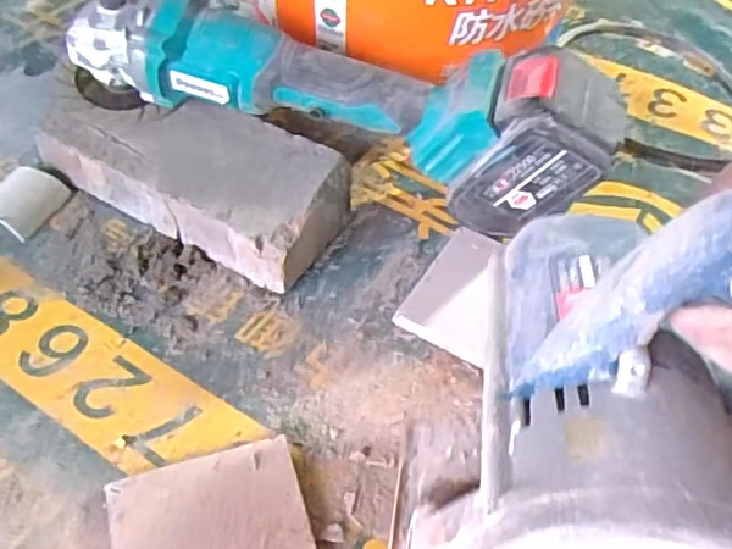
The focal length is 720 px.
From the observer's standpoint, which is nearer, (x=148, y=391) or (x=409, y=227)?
(x=148, y=391)

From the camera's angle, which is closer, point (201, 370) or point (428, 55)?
point (201, 370)

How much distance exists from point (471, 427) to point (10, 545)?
0.848 feet

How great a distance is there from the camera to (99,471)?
0.40 m

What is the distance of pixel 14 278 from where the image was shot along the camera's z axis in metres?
0.48

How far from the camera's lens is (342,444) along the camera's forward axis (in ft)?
1.37

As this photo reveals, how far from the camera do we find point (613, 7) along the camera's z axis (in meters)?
0.76

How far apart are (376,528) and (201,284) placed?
0.20 metres

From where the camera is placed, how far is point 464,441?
0.35 metres

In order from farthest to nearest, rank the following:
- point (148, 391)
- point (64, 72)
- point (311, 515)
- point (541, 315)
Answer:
point (64, 72) > point (148, 391) > point (311, 515) > point (541, 315)

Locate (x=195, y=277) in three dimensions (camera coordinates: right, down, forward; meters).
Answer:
(-0.116, 0.002, 0.489)

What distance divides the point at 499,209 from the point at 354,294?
0.383 ft

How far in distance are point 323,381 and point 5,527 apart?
0.19 metres

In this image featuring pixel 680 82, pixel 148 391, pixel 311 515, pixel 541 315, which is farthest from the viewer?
pixel 680 82

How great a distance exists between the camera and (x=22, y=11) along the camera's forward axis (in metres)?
0.69

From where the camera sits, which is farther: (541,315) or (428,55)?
(428,55)

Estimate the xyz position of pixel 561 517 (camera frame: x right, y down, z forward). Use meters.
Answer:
(0.062, 0.078, 0.228)

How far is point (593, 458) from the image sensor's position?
0.24 meters

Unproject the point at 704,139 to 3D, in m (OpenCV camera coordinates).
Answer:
(0.295, -0.117, 0.623)

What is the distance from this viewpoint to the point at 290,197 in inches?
18.87

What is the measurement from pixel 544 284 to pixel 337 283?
0.20 meters

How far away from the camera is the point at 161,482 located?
1.267ft

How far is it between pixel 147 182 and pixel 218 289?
8.8 cm
